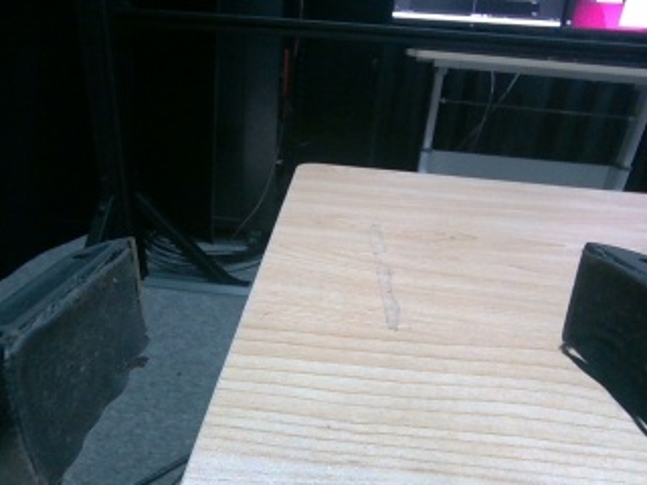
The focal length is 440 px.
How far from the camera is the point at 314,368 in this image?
9.16 inches

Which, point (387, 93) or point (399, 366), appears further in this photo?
point (387, 93)

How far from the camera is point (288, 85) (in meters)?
1.292

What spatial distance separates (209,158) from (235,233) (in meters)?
0.264

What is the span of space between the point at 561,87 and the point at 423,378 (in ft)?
4.403

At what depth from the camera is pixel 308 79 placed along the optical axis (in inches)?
50.93

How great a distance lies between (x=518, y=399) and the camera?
221 mm

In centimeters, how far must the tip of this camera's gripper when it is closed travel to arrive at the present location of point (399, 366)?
14.3

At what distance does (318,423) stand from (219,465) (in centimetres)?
4.7

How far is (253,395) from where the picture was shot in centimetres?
21.2

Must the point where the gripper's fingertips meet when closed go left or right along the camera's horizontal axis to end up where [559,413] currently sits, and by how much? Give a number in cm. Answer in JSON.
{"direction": "right", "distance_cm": 10.7}

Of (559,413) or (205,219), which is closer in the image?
(559,413)

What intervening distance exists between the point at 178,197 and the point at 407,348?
1.293 meters

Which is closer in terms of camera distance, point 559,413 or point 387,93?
point 559,413

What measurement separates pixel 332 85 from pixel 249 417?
48.25 inches

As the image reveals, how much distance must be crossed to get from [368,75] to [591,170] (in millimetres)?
723

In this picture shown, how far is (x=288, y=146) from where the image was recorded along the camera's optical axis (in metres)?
1.371

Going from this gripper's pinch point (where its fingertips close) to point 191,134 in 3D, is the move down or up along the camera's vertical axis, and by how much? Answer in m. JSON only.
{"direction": "up", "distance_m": 0.338}

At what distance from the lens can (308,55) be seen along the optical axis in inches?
49.86

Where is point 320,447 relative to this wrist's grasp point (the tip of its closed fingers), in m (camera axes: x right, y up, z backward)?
(-0.008, -0.080, -0.073)

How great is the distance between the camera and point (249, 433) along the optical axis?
0.627 ft

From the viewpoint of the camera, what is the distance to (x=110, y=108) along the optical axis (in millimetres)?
844

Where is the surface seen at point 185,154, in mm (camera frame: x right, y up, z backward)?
(-432, 274, -1357)

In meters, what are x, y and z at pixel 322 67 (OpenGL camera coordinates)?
(-0.004, 0.510, -1.278)

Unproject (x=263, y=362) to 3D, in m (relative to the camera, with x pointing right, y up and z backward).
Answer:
(-0.032, -0.064, -0.234)
